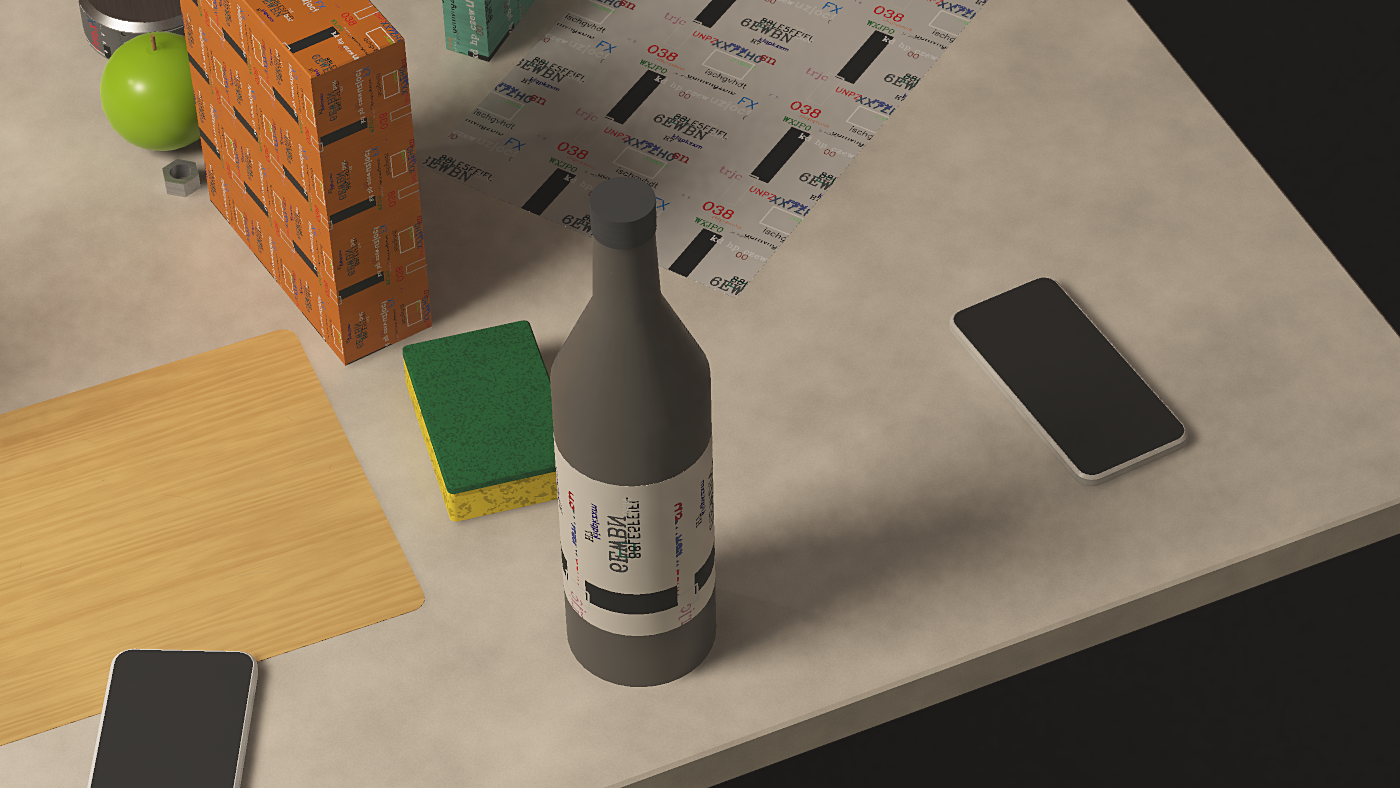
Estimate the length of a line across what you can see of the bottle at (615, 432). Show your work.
Real size ≈ 7.4 cm
Edge pixels: (554, 434), (711, 429)
Size in the image = √((711 - 554)² + (434 - 429)²) = 157 px
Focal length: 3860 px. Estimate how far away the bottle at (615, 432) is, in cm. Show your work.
Distance = focal length × real size / size in the image = 3860 × 7.4 / 157 = 181.9 cm
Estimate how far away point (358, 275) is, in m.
2.052
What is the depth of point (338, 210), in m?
2.012
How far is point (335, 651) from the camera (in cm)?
195.4
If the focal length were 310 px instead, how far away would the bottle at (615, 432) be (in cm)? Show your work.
Distance = focal length × real size / size in the image = 310 × 7.4 / 157 = 14.6 cm
